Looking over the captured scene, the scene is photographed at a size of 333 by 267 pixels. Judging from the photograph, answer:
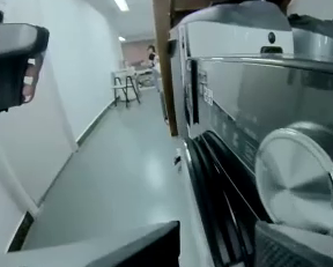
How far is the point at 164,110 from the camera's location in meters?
2.281

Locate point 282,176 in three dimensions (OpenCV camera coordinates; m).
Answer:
(0.059, 0.023, 0.075)

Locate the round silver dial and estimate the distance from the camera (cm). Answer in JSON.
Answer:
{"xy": [306, 177], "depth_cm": 5.9}

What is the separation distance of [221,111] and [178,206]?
99.5 centimetres

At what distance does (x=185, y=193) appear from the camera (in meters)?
1.152

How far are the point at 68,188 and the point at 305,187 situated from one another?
5.639 ft

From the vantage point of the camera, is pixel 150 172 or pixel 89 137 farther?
pixel 89 137

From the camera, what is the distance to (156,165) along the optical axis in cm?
153.0

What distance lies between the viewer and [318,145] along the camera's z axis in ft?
0.170

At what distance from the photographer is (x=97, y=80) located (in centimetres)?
305.4

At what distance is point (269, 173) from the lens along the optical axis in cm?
8.6

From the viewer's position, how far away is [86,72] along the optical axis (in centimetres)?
265.1

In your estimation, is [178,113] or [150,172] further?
[150,172]

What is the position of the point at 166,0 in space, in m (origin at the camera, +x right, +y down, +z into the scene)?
(-0.075, -1.248, 1.464)

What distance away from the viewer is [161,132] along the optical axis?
216.8 centimetres

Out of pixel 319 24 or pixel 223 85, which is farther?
pixel 319 24

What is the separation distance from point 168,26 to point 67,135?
5.128 feet

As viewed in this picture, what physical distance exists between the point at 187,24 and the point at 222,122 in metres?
0.737
